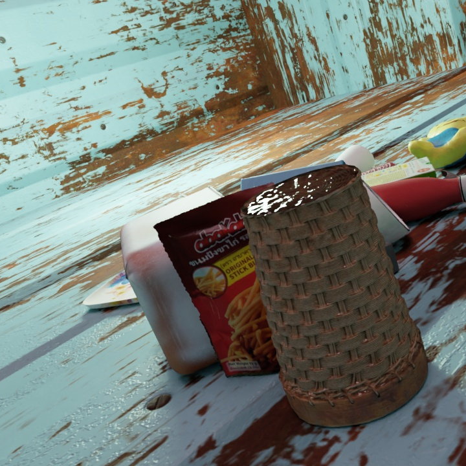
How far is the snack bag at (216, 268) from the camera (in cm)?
67.0
